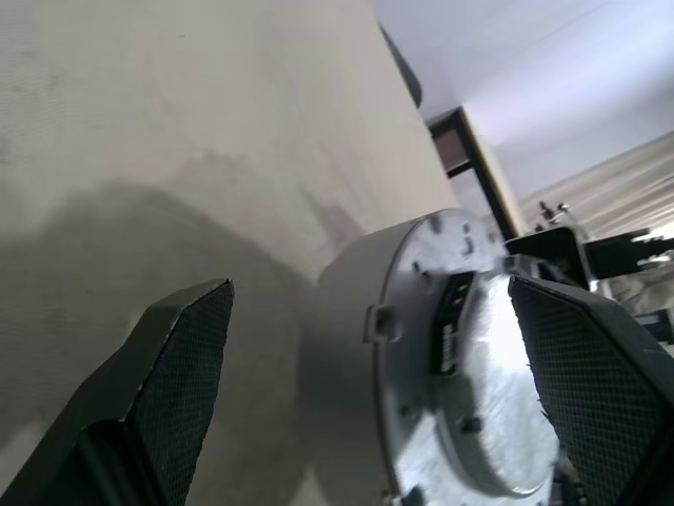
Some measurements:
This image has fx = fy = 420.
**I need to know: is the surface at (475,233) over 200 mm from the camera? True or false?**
False.

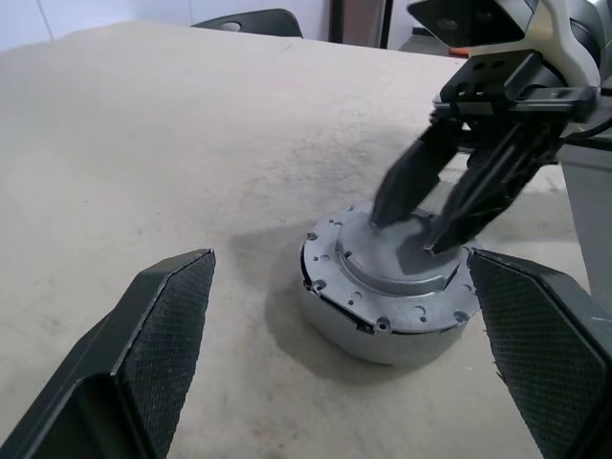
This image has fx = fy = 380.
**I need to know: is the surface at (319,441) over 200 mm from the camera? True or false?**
False.

